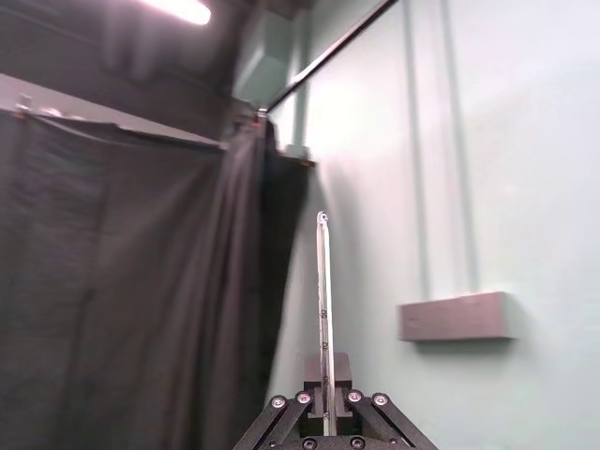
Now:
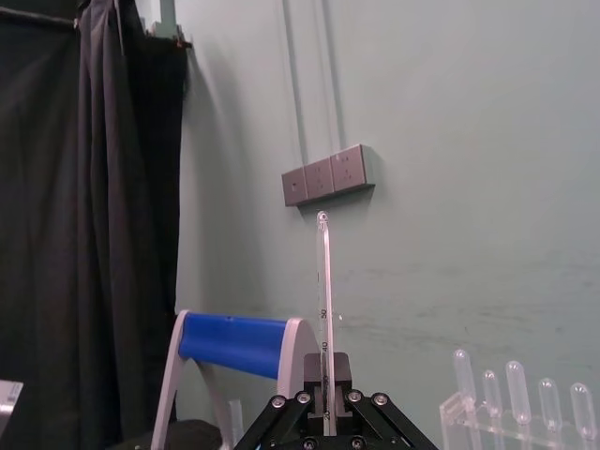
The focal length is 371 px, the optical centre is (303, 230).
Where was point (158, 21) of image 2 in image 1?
[291, 143]
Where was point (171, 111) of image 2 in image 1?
[289, 221]
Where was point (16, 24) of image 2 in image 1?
[180, 147]
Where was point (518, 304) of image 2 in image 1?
out of view
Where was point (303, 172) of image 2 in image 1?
[423, 307]
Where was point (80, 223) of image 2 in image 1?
[193, 323]
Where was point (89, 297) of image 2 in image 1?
[186, 402]
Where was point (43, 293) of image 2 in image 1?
[146, 387]
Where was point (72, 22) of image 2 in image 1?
[221, 144]
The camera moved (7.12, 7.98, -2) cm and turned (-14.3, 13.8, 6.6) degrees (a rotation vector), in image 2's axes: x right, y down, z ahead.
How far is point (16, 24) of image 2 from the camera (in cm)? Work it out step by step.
In image 1: (180, 147)
Lens distortion: small
With the camera's turn undone = (180, 147) rotated by (14.3, -13.8, -6.6) degrees = (33, 47)
Disparity in y = 47 − 24 = 23 px
Pixels from centre = 47 − 230 = -183 px
Depth = (focal length × move down − pixels from centre × move ahead) ÷ disparity = (371 × 7.98 − (-183) × (-2)) ÷ 23 = (2960.58 − 366) ÷ 23 = 2594.58 ÷ 23 = 112.8 cm
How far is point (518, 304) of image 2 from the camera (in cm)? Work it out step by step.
In image 1: out of view, so can't triangulate
Estimated depth ≈ 60.5 cm
